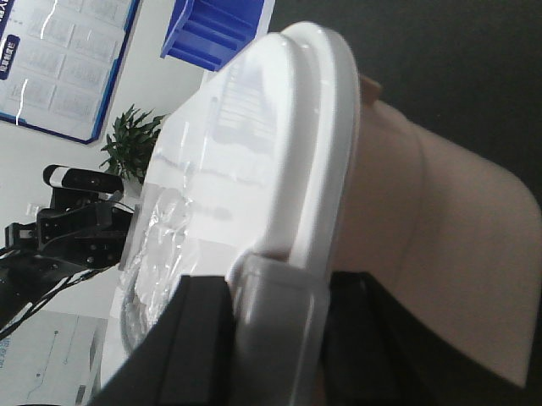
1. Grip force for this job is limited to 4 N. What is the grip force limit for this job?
The grip force limit is 4 N.
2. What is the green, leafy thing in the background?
A plant
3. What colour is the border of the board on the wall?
Blue
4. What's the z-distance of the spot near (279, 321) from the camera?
0.088 meters
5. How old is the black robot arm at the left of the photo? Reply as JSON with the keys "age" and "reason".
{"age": null, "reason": "The arm's age can't be told from a photo."}
